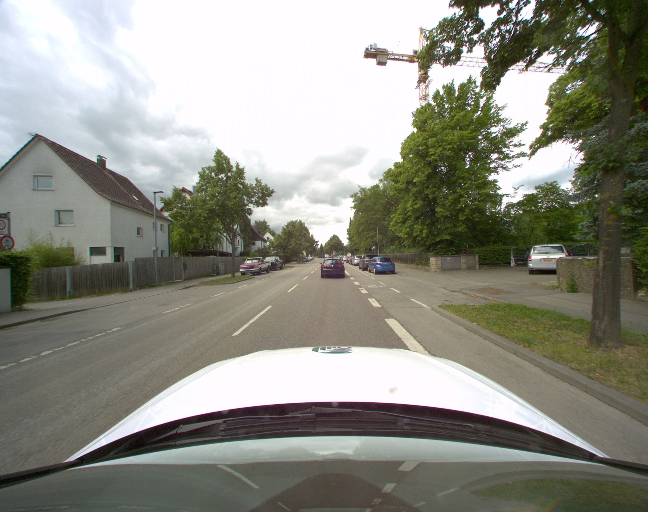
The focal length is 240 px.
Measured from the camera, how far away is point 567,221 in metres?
19.7

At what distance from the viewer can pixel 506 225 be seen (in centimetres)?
1861

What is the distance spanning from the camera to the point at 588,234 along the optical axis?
13459mm

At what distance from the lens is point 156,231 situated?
80.0ft

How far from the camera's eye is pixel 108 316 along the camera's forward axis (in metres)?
7.48

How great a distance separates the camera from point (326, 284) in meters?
13.4

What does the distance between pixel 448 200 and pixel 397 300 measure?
12.0m

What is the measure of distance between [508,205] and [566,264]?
1342 cm

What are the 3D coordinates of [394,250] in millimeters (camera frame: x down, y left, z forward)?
(-638, -9305, 34312)

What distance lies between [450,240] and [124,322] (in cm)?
1978

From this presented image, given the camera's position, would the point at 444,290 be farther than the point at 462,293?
Yes

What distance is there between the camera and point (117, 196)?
20361 mm

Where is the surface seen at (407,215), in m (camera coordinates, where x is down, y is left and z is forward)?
(-3.38, -6.88, 21.27)

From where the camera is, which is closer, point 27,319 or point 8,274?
point 27,319

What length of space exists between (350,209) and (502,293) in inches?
1563

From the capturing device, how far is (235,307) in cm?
767

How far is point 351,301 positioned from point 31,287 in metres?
12.5

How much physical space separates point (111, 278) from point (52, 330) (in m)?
10.2

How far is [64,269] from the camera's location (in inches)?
554

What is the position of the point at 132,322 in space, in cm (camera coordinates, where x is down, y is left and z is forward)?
(180, 522, 645)

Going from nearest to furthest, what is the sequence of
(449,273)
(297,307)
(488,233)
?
(297,307)
(449,273)
(488,233)

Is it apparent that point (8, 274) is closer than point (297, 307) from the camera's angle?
No

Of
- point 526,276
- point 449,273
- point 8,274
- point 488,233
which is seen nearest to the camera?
point 8,274
